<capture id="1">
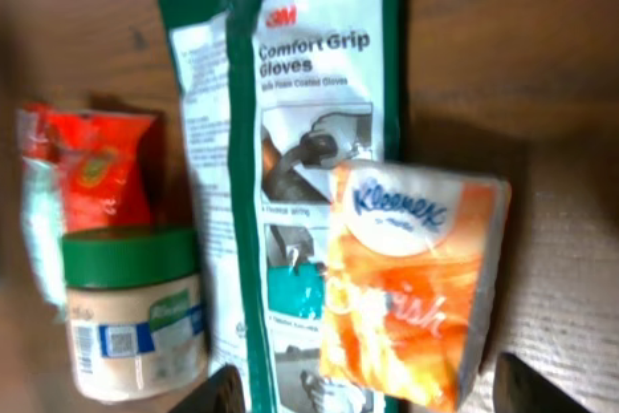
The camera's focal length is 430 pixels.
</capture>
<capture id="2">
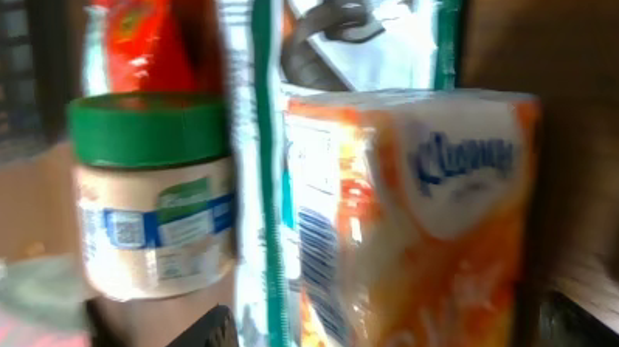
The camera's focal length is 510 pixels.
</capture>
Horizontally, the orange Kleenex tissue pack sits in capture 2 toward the right.
